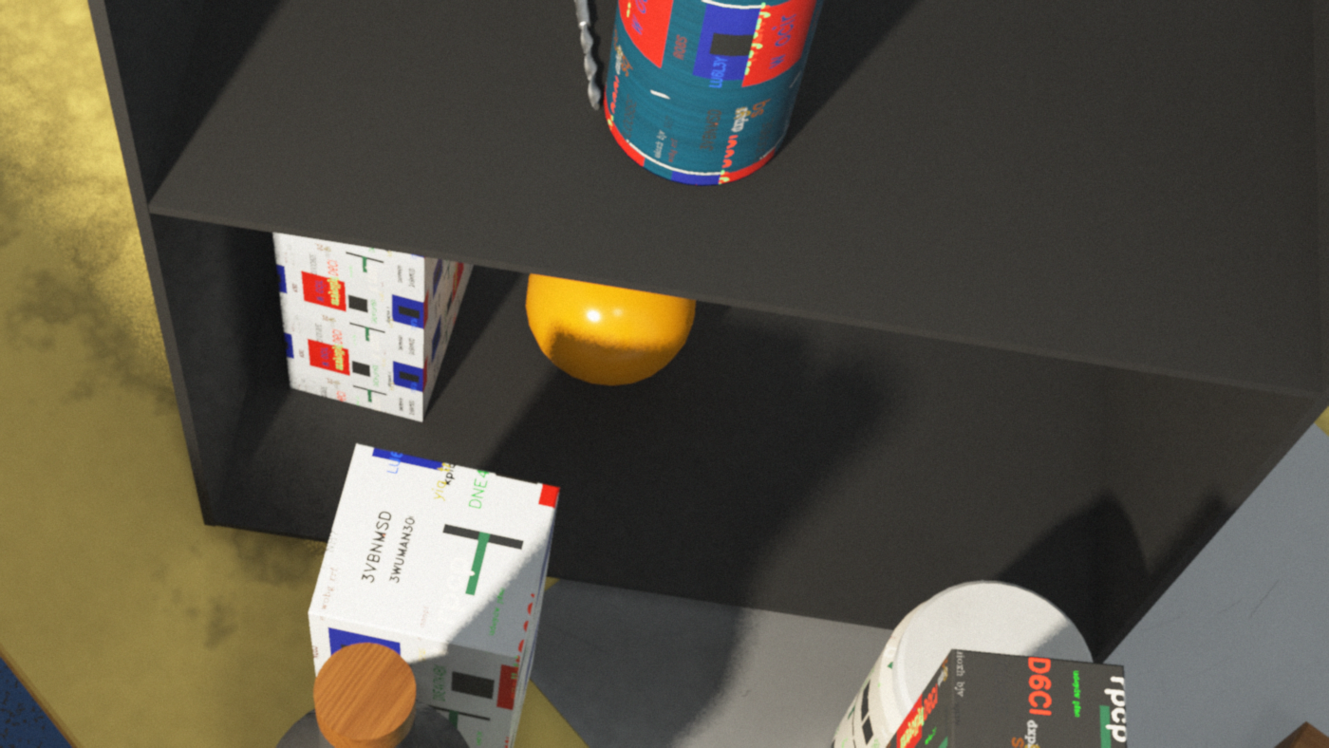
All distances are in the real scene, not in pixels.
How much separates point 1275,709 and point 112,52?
0.616m

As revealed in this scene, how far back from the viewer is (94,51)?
3.522 feet

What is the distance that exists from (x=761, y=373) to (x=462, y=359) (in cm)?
14.4

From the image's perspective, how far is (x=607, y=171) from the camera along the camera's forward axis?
740 mm

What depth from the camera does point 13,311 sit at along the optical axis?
1.003 metres

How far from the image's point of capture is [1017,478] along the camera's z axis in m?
1.010

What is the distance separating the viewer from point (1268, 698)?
97.8cm

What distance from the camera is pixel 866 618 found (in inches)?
38.18

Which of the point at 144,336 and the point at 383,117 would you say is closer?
the point at 383,117

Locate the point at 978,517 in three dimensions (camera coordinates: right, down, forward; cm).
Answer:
(14.8, 6.8, 99.9)

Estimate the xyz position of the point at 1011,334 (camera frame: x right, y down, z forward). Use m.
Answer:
(0.119, -0.014, 0.728)

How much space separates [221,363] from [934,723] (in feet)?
1.266

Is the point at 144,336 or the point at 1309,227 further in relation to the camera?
the point at 144,336

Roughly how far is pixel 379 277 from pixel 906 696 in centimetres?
27.5

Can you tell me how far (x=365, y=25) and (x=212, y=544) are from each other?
11.93 inches

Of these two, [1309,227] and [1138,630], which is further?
[1138,630]

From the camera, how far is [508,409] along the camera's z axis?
0.998 m

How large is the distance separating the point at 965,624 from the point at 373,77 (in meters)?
0.310

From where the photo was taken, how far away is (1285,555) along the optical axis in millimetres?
1013

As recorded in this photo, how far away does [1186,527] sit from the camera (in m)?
0.864

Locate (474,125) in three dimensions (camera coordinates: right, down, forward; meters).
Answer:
(-0.067, -0.087, 0.743)
